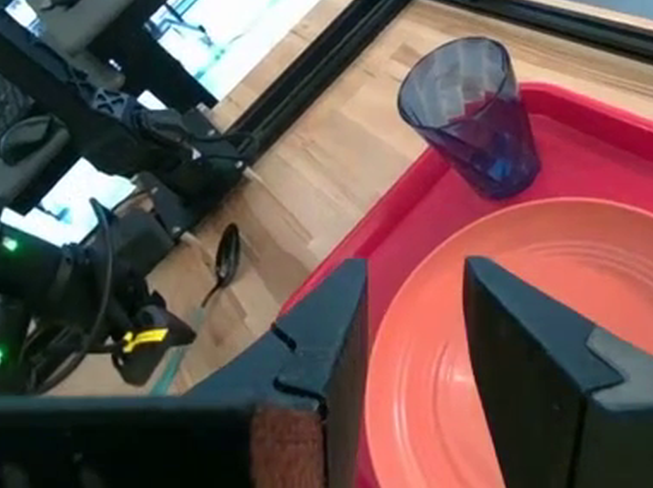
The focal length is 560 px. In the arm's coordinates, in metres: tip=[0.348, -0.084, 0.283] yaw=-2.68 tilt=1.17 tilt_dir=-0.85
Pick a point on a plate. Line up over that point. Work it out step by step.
Plate: at (590, 273)
Spot straight below the gripper: below the picture
Gap right in the picture ≈ -0.002 m
Gap up in the picture ≈ 0.161 m
Picture right, in the arm's axes = (cos(yaw), sin(yaw)) = (cos(-2.68), sin(-2.68)) = (-0.895, -0.445)
Picture up, in the arm's axes = (-sin(yaw), cos(yaw)) = (0.445, -0.895)
Move = gap right * picture right + gap up * picture up = -0.002 * (-0.895, -0.445) + 0.161 * (0.445, -0.895) = (0.073, -0.143) m
Goal = tip + move = (0.348, -0.084) + (0.073, -0.143) = (0.421, -0.227) m
Length of the move = sqrt(0.073^2 + (-0.143)^2) = 0.161 m
Already lined up (within 0.02 m)? 0.161 >= 0.02, so no
